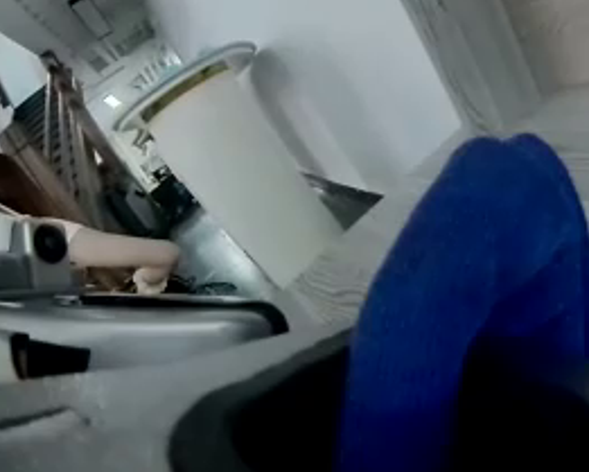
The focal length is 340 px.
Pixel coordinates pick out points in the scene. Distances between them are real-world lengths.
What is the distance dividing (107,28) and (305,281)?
14.912 ft

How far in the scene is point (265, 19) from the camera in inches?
39.22

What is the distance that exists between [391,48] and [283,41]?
0.536m

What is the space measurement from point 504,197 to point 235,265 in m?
2.343

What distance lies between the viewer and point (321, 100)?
1.065 meters

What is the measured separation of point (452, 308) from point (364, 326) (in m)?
0.021

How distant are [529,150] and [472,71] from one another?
0.261m

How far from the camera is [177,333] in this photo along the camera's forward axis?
0.108 meters

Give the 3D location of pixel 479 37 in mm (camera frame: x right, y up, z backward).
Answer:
(181, 202, -271)

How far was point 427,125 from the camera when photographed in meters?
0.676

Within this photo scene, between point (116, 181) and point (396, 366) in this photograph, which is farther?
point (116, 181)

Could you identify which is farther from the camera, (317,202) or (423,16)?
(317,202)

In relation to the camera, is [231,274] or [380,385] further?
[231,274]

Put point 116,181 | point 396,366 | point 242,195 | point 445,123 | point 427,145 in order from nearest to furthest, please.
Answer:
1. point 396,366
2. point 445,123
3. point 427,145
4. point 242,195
5. point 116,181

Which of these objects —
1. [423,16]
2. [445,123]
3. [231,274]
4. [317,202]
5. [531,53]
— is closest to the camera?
[423,16]

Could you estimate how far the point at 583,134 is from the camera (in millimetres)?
211

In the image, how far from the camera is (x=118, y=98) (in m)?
4.179

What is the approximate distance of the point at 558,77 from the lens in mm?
278

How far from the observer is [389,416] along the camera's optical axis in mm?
76

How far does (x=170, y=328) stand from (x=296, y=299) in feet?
0.744

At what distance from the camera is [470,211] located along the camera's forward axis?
0.082 metres

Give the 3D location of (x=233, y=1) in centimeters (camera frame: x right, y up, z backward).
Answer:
(-28.1, 85.1, -112.4)

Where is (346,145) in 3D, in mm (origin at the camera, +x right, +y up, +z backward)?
(173, 313, -1158)
